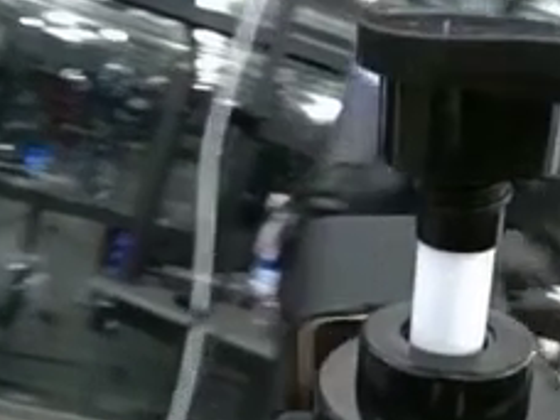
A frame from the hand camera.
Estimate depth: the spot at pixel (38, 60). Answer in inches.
131.0
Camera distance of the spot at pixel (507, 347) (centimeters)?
9.2
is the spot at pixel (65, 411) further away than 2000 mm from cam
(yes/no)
yes
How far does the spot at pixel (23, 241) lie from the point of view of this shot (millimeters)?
3356
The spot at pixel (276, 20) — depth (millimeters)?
3291
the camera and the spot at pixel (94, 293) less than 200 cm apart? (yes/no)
yes
